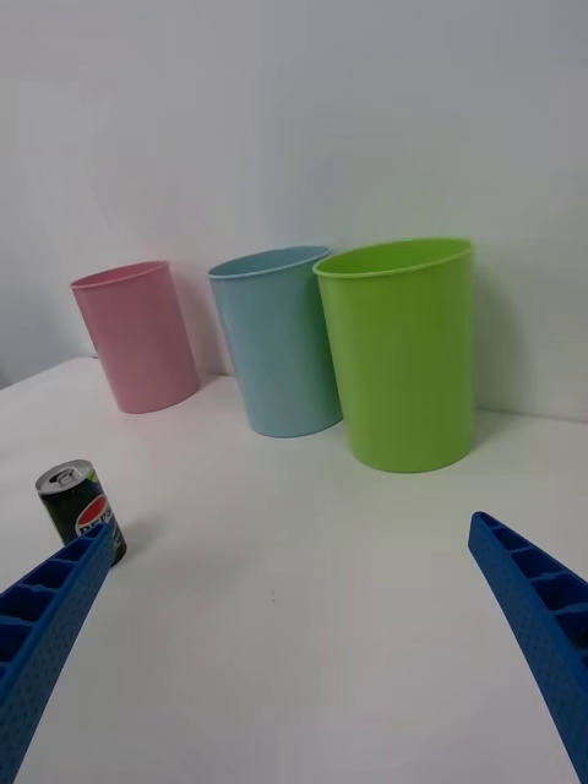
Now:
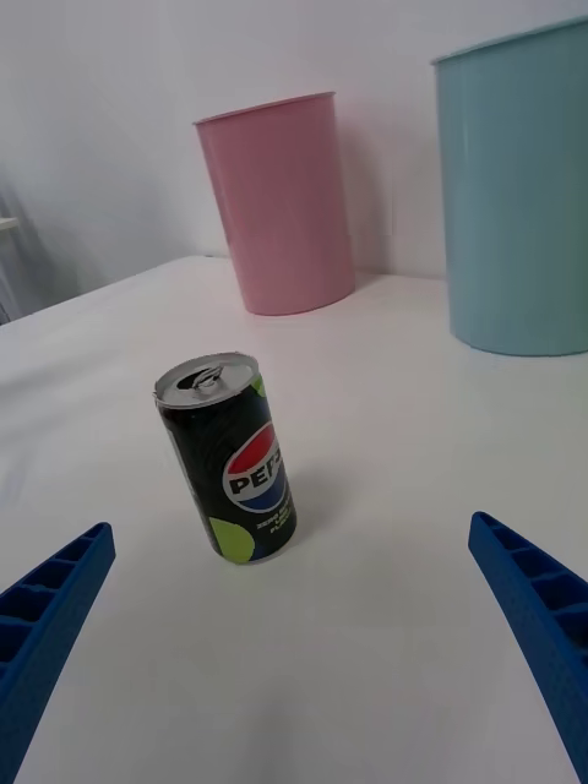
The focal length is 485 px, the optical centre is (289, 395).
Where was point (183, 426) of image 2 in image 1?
[52, 502]
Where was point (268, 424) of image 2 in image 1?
[101, 496]
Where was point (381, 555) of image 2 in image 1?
[168, 561]
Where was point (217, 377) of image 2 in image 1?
[71, 474]
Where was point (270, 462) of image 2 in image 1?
[102, 516]
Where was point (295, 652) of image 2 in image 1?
[115, 611]
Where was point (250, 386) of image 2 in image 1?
[86, 478]
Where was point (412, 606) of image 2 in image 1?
[176, 582]
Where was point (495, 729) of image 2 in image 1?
[196, 624]
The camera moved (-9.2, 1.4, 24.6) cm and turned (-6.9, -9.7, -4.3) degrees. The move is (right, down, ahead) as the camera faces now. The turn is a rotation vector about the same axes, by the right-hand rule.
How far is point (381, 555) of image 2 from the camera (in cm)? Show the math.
Match in image 1: (168, 561)
Lens distortion: small
Corrected for the turn = (168, 561) rotated by (6.9, 9.7, 4.3) degrees = (246, 488)
Parallax in x = 246 − 381 = -135 px
Pixels from centre = 246 − 289 = -43 px
Depth = (focal length × move right − pixels from centre × move ahead) ÷ parallax = (485 × (-9.2) − (-43) × 24.6) ÷ (-135) = (-4462 − (-1057.8)) ÷ (-135) = -3404.2 ÷ (-135) = 25.2 cm
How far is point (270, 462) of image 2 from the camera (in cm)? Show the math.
Match in image 1: (102, 516)
Lens distortion: small
Corrected for the turn = (102, 516) rotated by (6.9, 9.7, 4.3) degrees = (188, 441)
Parallax in x = 188 − 270 = -82 px
Pixels from centre = 188 − 289 = -101 px
Depth = (focal length × move right − pixels from centre × move ahead) ÷ parallax = (485 × (-9.2) − (-101) × 24.6) ÷ (-82) = (-4462 − (-2484.6)) ÷ (-82) = -1977.4 ÷ (-82) = 24.1 cm
